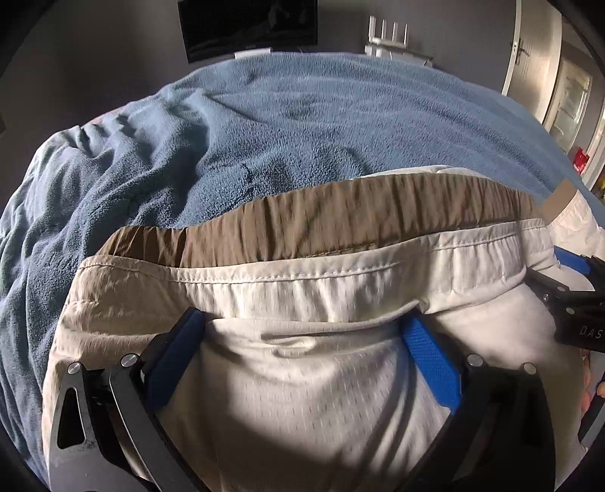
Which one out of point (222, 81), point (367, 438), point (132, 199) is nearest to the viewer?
point (367, 438)

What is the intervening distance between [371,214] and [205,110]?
11.28 inches

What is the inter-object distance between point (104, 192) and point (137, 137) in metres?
0.12

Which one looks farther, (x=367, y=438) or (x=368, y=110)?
(x=368, y=110)

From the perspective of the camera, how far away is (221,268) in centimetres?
11.1

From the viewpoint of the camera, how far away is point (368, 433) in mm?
78

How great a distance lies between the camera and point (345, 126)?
0.24 metres

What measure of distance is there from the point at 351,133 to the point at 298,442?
0.27 m

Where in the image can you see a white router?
(388, 43)

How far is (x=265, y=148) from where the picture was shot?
207 millimetres

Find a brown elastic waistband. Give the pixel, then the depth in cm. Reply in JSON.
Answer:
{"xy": [340, 223], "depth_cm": 10.5}

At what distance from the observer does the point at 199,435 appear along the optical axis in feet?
0.26

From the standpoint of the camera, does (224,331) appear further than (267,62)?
No

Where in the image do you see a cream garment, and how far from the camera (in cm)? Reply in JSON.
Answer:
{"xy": [302, 280], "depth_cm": 10.3}

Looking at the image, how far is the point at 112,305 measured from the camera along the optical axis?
0.313 feet

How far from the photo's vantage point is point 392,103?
265 millimetres

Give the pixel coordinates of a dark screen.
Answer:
(246,22)

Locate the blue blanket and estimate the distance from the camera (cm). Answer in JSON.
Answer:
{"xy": [284, 125], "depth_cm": 23.5}

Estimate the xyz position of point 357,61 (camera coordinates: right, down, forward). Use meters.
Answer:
(0.098, -0.328, 0.305)

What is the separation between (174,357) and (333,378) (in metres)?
0.07

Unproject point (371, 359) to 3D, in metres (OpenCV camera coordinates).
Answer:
(0.032, 0.052, 0.096)

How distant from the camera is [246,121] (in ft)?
0.76
